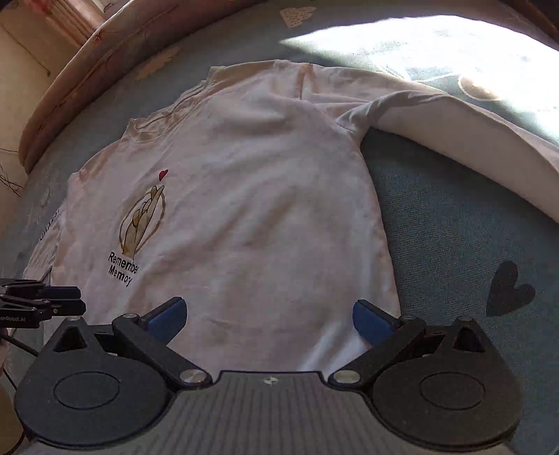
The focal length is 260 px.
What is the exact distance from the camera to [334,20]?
0.985 feet

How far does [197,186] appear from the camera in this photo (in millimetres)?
244

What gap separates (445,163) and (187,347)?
24.1 centimetres

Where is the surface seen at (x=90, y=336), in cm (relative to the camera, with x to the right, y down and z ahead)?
(-5.8, 3.0, 6.5)

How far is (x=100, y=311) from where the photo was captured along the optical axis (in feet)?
0.786

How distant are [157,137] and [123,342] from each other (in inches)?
13.08

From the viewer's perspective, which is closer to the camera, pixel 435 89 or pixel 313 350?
pixel 313 350

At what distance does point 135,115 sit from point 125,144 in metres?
0.090

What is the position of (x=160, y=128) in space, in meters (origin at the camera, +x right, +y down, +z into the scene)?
(-0.161, -0.165, 0.333)

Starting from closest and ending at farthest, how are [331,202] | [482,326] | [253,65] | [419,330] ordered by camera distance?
[419,330]
[482,326]
[331,202]
[253,65]

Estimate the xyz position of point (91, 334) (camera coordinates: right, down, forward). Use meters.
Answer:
(-0.058, 0.030, 0.067)

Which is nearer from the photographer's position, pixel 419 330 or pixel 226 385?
pixel 226 385

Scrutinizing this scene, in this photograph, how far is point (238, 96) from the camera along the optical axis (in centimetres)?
28.1

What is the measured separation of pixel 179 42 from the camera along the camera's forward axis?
0.553 meters

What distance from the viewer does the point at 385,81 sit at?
0.207m

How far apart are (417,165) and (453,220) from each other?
50 mm

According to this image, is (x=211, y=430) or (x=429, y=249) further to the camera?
(x=429, y=249)

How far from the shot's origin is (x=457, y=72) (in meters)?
0.184

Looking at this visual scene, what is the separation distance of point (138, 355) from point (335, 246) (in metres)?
0.136

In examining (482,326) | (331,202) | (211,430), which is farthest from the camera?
(331,202)

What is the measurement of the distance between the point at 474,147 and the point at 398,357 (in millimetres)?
176

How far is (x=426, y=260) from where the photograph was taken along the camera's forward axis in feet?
0.467

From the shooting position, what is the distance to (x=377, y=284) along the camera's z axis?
14.9cm
